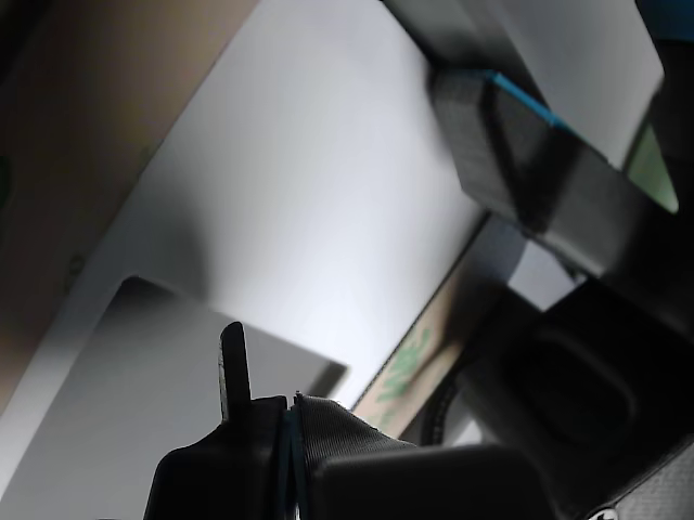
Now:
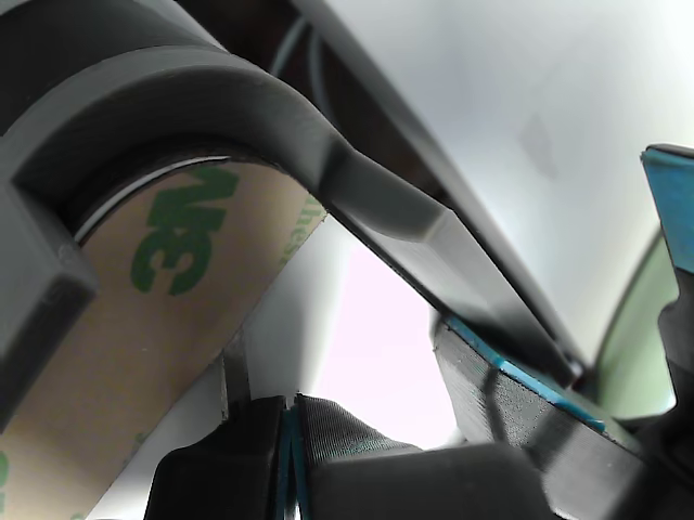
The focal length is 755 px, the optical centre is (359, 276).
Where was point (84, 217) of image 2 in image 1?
out of view
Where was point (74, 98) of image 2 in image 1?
out of view
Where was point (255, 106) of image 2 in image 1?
out of view
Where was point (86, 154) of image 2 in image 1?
out of view
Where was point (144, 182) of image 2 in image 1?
out of view
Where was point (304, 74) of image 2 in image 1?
out of view
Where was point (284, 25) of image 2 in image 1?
out of view
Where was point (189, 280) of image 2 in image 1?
moved
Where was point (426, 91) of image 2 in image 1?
out of view
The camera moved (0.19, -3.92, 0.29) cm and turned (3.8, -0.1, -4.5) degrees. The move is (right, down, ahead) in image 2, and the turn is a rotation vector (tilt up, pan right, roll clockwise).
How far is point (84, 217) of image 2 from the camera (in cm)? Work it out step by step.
In image 1: out of view, so can't triangulate
Estimated depth ≈ 8.8 cm
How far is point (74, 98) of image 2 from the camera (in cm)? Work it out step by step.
In image 1: out of view, so can't triangulate
Estimated depth ≈ 8.8 cm
